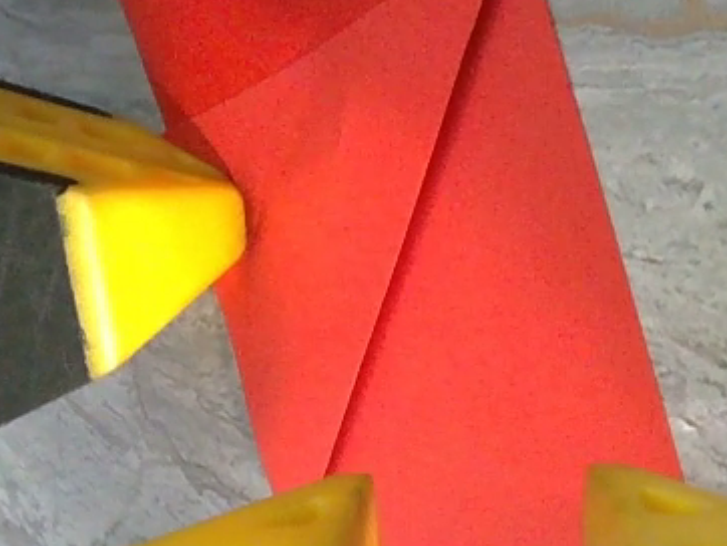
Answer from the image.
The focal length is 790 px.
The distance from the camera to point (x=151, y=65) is 0.175 m.
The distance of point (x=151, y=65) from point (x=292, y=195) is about 0.051 m.
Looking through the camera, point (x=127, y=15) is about 0.176 m away.
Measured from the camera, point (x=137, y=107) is 0.184 m away.
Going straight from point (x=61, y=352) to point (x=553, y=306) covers 0.083 m.
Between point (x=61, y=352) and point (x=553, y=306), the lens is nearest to point (x=553, y=306).
